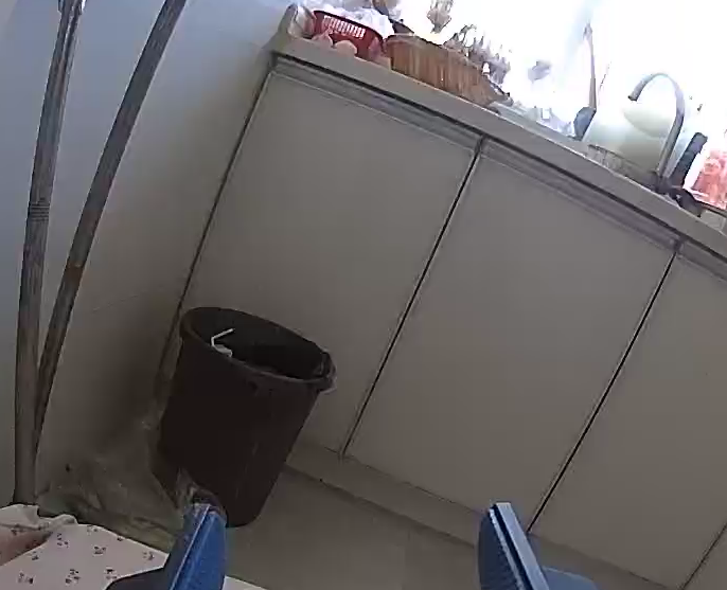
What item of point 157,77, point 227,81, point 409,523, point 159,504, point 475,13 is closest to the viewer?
point 157,77

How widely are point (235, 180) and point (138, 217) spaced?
307 mm

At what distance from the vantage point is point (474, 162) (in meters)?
1.110

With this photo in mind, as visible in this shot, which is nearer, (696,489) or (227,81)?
(227,81)

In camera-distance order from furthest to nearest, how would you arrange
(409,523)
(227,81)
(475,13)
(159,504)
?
(475,13), (409,523), (227,81), (159,504)

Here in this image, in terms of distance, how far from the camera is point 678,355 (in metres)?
1.115

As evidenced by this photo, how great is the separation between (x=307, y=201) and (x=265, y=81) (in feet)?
0.775

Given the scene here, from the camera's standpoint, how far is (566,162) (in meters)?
1.085

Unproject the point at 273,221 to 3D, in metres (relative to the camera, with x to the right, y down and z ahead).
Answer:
(-0.160, -0.133, 1.168)

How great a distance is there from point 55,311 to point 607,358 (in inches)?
36.58

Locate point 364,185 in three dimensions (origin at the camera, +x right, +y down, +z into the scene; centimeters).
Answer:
(0.1, -19.2, 113.9)

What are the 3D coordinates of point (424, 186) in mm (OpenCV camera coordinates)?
(106, -189, 1127)

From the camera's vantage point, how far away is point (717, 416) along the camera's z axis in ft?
3.680

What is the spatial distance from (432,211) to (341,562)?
0.628m

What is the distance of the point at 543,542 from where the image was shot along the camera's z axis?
1.217 meters

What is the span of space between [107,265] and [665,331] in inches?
37.23

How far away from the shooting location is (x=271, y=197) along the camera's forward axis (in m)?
1.162

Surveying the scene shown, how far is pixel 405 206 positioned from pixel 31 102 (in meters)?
0.725

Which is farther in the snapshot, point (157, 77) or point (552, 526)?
point (552, 526)

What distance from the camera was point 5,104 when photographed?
18.64 inches

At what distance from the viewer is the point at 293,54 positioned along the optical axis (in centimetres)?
110.4

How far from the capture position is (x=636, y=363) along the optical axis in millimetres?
1128

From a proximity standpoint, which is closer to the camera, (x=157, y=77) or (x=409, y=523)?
(x=157, y=77)
